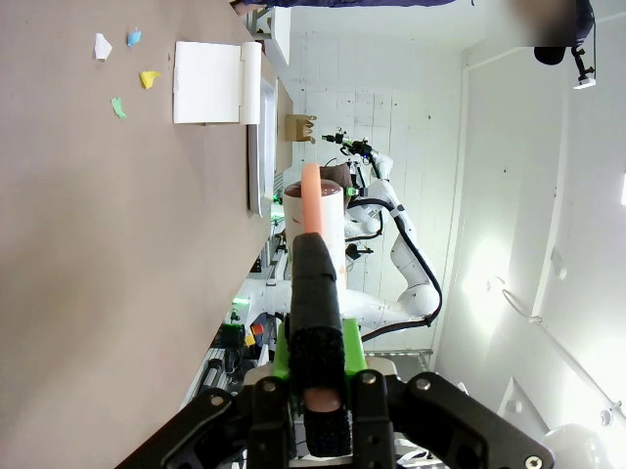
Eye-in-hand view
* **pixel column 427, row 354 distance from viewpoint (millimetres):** 4523
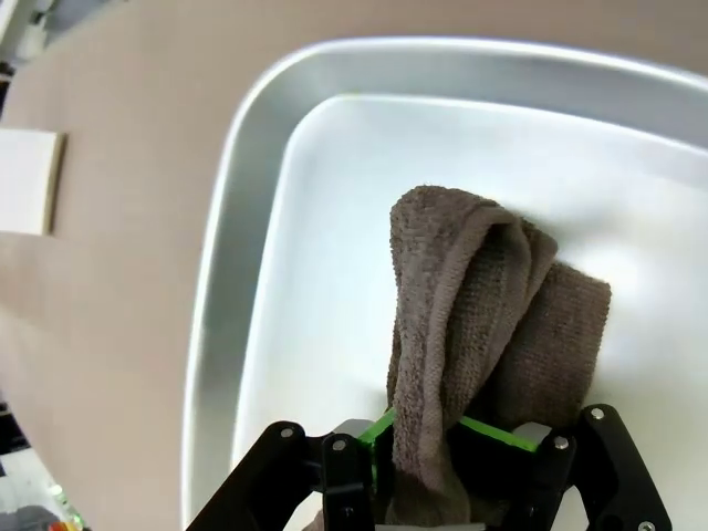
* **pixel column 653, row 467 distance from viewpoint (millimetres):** 111
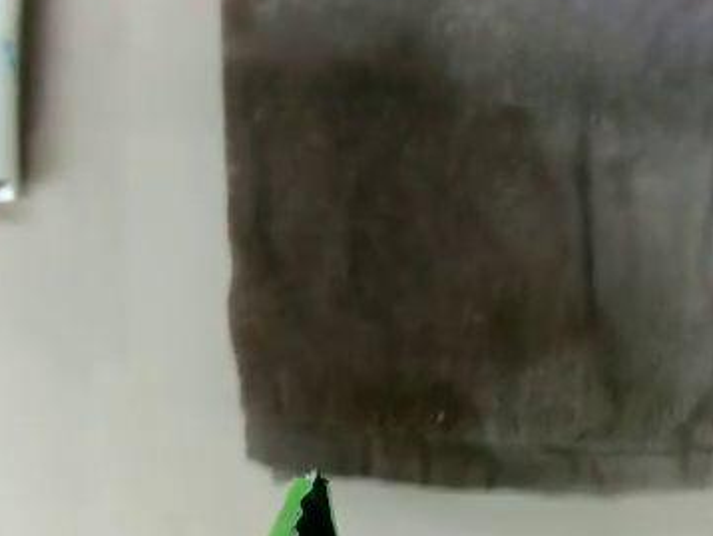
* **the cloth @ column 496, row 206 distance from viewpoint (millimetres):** 197
